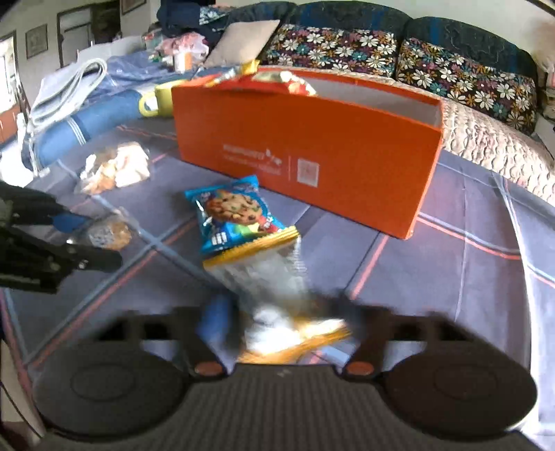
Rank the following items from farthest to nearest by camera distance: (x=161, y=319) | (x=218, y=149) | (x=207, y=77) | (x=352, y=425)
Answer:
1. (x=207, y=77)
2. (x=218, y=149)
3. (x=161, y=319)
4. (x=352, y=425)

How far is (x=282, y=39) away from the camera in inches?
46.65

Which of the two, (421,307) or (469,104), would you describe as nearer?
(421,307)

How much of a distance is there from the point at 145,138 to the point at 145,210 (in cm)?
23.6

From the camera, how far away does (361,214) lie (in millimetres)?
217

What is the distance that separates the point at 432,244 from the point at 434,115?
0.17m

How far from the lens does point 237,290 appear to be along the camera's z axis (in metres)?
0.14

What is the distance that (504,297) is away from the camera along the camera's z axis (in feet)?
0.52

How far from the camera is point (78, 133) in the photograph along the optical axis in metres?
0.63

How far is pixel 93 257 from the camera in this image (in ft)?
0.48

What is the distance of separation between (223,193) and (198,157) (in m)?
0.10

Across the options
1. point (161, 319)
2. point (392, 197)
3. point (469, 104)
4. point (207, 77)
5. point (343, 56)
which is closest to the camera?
point (161, 319)

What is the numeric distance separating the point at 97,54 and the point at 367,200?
10.186 ft

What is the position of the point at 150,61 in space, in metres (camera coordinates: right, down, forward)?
(-0.863, -1.075, 1.222)

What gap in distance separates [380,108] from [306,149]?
0.17m

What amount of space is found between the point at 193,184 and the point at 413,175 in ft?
0.72

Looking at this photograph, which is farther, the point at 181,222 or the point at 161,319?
the point at 181,222

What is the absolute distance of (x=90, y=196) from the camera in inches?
10.11

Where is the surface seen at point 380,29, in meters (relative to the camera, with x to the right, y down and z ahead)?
(0.504, -1.074, 1.003)

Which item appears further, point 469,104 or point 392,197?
point 469,104

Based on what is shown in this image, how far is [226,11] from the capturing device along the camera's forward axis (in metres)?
1.33

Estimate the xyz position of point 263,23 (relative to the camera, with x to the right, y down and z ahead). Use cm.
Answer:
(-14.1, -130.6, 124.4)

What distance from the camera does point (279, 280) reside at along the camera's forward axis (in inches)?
5.32
